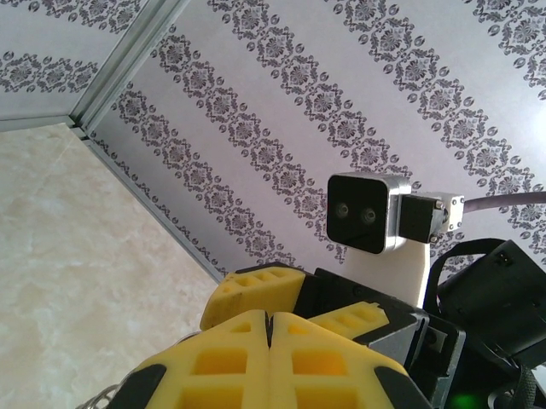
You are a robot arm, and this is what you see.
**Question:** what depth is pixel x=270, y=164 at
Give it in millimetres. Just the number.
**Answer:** 612

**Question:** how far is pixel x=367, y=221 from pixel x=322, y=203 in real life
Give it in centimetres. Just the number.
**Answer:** 43.3

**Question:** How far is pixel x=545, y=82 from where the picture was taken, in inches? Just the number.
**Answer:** 18.8

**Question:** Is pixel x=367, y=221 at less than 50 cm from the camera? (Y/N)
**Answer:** Y

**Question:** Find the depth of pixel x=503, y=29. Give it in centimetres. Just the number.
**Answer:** 46.9

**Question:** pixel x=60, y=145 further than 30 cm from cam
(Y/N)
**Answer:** Y

